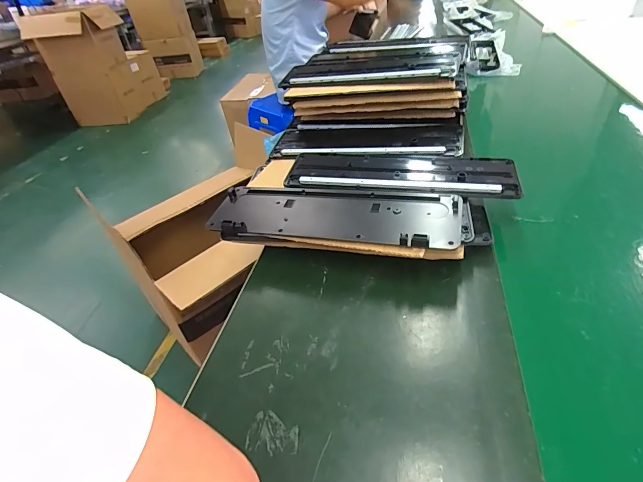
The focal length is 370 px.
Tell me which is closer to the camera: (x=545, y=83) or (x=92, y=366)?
(x=92, y=366)

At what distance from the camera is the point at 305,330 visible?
444 millimetres

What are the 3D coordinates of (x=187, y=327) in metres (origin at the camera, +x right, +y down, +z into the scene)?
(-0.404, 0.258, 1.145)

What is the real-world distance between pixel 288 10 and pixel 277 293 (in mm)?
1148

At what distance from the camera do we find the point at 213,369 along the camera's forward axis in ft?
1.38

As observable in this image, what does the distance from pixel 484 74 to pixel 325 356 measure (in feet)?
3.36

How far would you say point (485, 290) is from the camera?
453mm

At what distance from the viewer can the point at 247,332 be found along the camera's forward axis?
17.90 inches

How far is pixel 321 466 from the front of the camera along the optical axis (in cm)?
33.1

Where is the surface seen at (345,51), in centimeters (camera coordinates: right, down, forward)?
(5.8, -45.6, 84.9)

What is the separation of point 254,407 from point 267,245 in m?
0.23

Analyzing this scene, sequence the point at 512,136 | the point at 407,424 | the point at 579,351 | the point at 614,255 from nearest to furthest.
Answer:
the point at 407,424, the point at 579,351, the point at 614,255, the point at 512,136

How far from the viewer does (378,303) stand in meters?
0.46

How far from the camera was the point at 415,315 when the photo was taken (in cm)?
44.1

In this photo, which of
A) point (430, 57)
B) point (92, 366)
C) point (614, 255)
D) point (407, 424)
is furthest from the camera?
point (430, 57)

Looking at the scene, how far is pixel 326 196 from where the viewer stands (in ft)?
1.82

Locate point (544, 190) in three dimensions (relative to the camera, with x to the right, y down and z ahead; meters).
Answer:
(1.314, -0.299, 2.079)

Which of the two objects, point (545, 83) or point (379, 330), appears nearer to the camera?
point (379, 330)

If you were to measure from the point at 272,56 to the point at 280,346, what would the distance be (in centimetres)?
131.5

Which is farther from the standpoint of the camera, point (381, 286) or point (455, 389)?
point (381, 286)

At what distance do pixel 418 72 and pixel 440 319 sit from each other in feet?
1.47

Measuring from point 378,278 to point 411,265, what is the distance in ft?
0.15

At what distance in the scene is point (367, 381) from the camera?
0.38m
